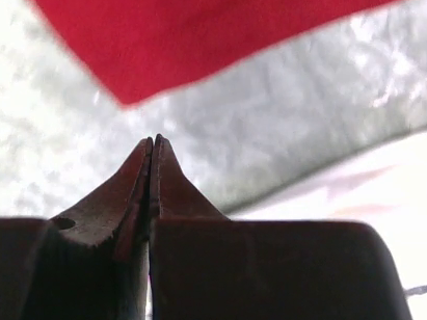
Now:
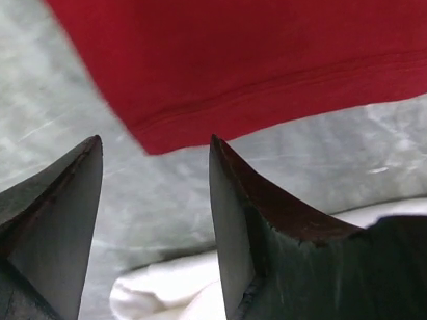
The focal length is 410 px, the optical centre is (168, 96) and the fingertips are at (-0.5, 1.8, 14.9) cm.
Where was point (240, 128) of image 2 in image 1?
[214, 65]
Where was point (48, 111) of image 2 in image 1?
[14, 73]
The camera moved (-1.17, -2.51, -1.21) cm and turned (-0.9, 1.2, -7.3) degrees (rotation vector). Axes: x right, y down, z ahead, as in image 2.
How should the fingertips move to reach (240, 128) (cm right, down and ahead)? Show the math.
In image 1: (214, 65)
Lens distortion: small
Without the rotation = (214, 65) rotated by (0.9, -1.2, 7.3) degrees = (209, 64)
Disparity in y = 64 - 128 = -64 px
Pixels from centre = 64 - 96 = -32 px
Depth = (focal length * move down - pixels from centre * move ahead) / disparity = (410 * (-2.51) - (-32) * (-1.21)) / (-64) = (-1029.1 - 38.72) / (-64) = -1067.82 / (-64) = 16.7 cm
Right of the camera = (x - centre x) * depth / focal length = (240 - 168) * 16.7 / 410 = 2.9 cm
Down from the camera = (y - centre y) * depth / focal length = (128 - 96) * 16.7 / 410 = 1.3 cm
From the fingertips = (right, down, depth) - fingertips = (2.9, 1.3, 16.7) - (-0.5, 1.8, 14.9) = (3.4, -0.5, 1.8) cm
Between the fingers? no
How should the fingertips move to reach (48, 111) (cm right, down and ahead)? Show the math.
In image 1: (14, 73)
Lens distortion: small
Without the rotation = (14, 73) rotated by (0.9, -1.2, 7.3) degrees = (9, 46)
Disparity in y = 46 - 111 = -65 px
Pixels from centre = 46 - 96 = -50 px
Depth = (focal length * move down - pixels from centre * move ahead) / disparity = (410 * (-2.51) - (-50) * (-1.21)) / (-65) = (-1029.1 - 60.5) / (-65) = -1089.6 / (-65) = 16.8 cm
Right of the camera = (x - centre x) * depth / focal length = (48 - 168) * 16.8 / 410 = -4.9 cm
Down from the camera = (y - centre y) * depth / focal length = (111 - 96) * 16.8 / 410 = 0.6 cm
From the fingertips = (right, down, depth) - fingertips = (-4.9, 0.6, 16.8) - (-0.5, 1.8, 14.9) = (-4.4, -1.2, 1.9) cm
Between the fingers? no
